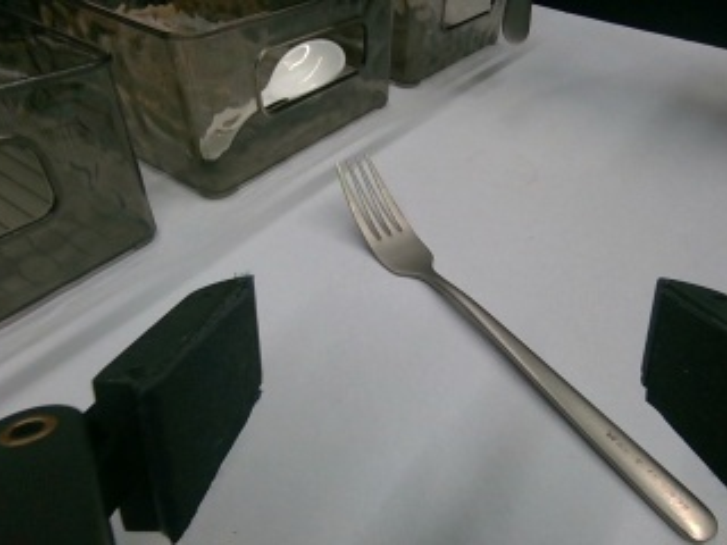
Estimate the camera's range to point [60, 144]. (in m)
0.173 meters

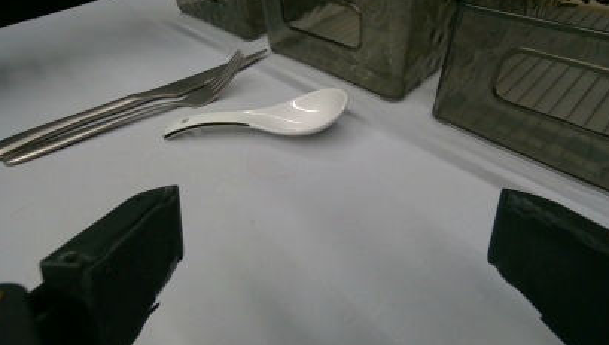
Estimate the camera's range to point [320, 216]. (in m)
0.176 meters

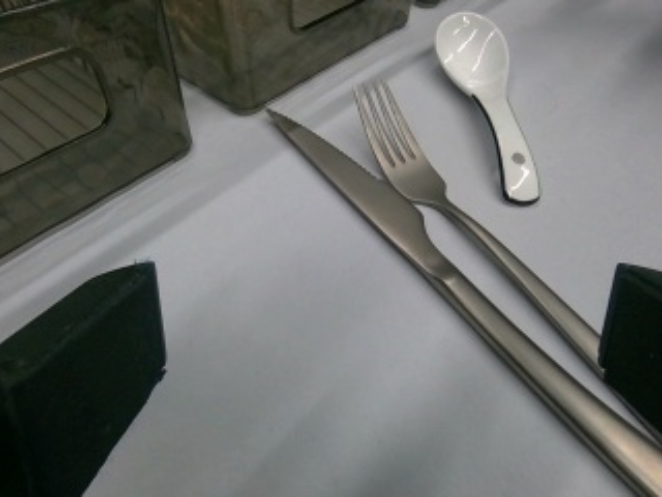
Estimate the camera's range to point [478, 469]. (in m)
0.130 meters

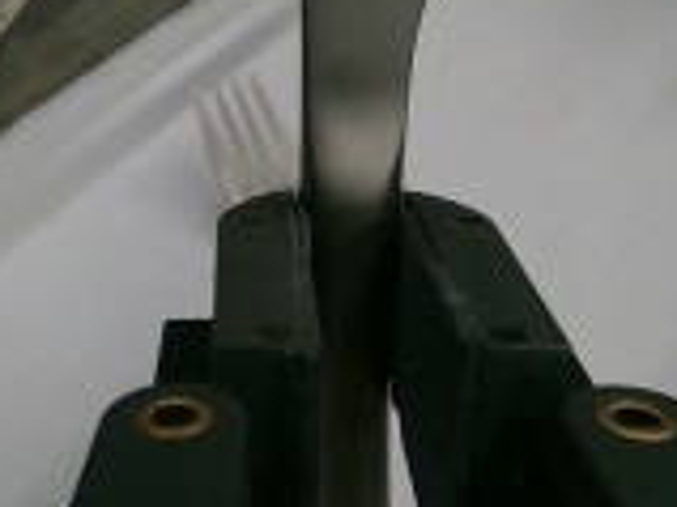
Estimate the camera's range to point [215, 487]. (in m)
0.061 meters

